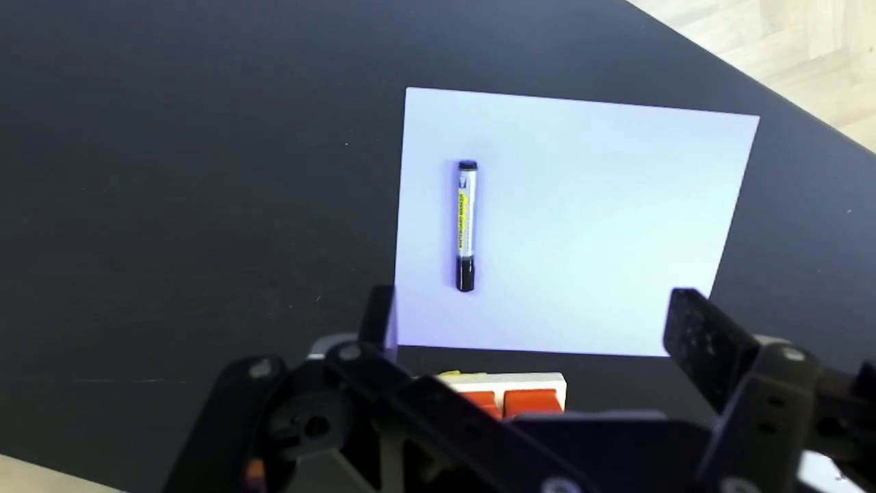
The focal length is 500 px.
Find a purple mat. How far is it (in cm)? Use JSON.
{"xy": [588, 205], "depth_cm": 48.6}
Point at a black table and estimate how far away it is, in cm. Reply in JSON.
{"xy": [205, 171], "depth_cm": 45.6}
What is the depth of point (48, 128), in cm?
43.6
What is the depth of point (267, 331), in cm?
51.7
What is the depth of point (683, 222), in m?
0.50
